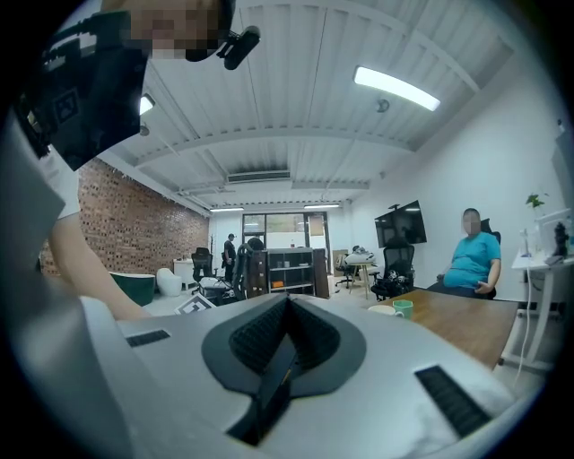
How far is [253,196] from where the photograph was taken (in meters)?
3.909

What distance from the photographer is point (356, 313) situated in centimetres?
6.9

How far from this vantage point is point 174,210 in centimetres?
323.0

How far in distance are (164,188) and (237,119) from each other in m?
2.748

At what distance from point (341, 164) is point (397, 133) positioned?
135.1 centimetres

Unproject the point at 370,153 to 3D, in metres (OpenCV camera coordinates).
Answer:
(1.794, -1.589, 2.403)

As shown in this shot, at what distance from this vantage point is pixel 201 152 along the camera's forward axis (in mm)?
2064

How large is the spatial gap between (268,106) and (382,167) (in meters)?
2.978

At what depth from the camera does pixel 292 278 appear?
223.6 cm

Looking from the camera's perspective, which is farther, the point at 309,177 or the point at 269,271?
the point at 309,177

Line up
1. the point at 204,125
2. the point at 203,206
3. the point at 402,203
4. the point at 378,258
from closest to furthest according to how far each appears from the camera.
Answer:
the point at 204,125, the point at 402,203, the point at 378,258, the point at 203,206

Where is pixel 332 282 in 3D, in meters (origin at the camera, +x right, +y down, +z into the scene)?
(1.270, 1.533, 3.519)

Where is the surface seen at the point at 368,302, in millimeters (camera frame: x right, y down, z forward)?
(1462, 1342, 2037)

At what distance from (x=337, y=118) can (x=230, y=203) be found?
380.6 centimetres

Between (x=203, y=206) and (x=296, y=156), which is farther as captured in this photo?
(x=203, y=206)

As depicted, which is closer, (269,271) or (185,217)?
(269,271)

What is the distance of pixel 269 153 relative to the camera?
8.043 ft

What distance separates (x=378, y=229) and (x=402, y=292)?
2.105 meters

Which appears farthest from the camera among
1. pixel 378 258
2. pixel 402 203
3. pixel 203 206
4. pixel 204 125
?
pixel 203 206

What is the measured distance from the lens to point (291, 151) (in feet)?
8.013

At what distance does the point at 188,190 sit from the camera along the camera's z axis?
3090mm

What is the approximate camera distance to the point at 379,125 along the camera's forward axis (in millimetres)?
1724

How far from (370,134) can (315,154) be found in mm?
1141
